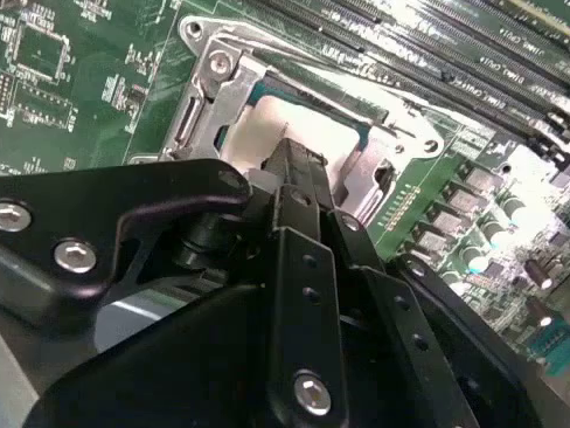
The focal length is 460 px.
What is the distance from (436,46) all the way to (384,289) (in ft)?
0.31

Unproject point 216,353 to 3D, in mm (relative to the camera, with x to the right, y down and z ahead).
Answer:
(-11, 21, 71)

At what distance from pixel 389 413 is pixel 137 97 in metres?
0.13

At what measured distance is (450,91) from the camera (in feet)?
0.53

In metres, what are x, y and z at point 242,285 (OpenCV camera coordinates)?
(-0.008, 0.014, 0.089)

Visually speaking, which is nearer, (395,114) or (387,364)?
(387,364)

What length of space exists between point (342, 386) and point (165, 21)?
0.13 m

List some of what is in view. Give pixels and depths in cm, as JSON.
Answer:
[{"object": "pale square", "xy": [248, 129], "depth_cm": 16.4}]

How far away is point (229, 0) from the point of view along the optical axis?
0.478 feet

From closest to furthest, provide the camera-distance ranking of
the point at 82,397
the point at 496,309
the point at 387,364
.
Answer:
1. the point at 82,397
2. the point at 387,364
3. the point at 496,309

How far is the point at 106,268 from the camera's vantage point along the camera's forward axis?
7.0cm

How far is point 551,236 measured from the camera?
19.9 cm

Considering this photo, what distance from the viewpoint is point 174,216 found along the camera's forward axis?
9.6 cm

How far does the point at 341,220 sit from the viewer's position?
0.13 meters

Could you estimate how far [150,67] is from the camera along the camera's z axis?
157mm

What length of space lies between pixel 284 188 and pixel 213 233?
0.03 m

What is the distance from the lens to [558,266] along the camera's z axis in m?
0.20

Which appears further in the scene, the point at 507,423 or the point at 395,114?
the point at 395,114
